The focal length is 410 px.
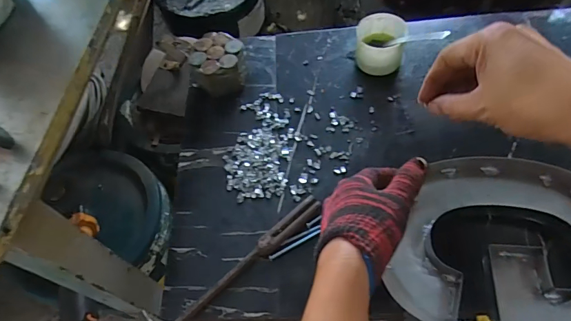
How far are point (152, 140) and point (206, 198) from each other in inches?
16.73

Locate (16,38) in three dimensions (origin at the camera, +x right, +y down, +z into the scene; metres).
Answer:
(-0.279, -0.127, 0.423)

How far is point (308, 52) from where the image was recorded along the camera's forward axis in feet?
1.974

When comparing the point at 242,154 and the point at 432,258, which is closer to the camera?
the point at 432,258

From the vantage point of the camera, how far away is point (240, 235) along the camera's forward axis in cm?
46.2

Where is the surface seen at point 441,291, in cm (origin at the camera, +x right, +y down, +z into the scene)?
(15.9, 13.4, 41.5)

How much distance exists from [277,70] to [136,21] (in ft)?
2.057

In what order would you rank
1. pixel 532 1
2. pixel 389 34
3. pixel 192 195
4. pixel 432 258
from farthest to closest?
pixel 532 1 → pixel 389 34 → pixel 192 195 → pixel 432 258

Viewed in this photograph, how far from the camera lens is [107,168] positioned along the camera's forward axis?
0.820 m

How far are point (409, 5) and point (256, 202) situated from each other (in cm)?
98.2

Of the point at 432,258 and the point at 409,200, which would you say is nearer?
the point at 409,200

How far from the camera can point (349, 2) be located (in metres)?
1.330

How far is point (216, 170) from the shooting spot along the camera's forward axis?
513 millimetres

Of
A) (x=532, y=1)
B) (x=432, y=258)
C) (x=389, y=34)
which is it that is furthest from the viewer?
(x=532, y=1)

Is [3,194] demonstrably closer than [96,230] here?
Yes

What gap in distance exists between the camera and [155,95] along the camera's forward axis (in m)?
0.903

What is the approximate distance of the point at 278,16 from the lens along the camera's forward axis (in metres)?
1.565

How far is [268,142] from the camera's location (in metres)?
0.524

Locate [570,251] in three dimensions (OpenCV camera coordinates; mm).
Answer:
(291, 92, 417)

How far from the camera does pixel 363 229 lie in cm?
33.2

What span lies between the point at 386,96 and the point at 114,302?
48.3cm

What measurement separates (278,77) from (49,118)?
0.312m
